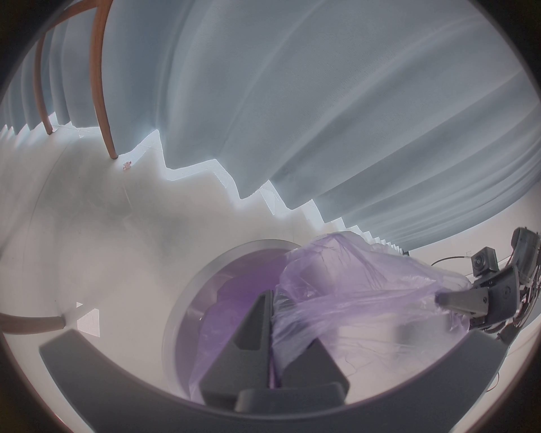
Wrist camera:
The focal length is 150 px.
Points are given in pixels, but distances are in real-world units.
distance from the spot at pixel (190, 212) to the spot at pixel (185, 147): 161 millimetres
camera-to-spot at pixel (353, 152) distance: 280 millimetres
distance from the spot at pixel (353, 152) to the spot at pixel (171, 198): 450 millimetres
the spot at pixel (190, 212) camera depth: 351 millimetres
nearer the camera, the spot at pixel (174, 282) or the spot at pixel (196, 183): The spot at pixel (174, 282)
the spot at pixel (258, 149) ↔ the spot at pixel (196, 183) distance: 224 millimetres
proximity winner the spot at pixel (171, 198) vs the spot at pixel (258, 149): The spot at pixel (258, 149)
